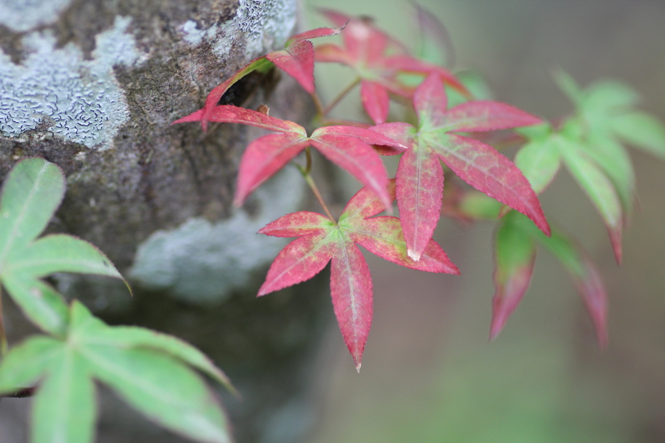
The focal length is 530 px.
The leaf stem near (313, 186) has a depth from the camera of 130 mm.
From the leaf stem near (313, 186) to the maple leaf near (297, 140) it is 28 mm.
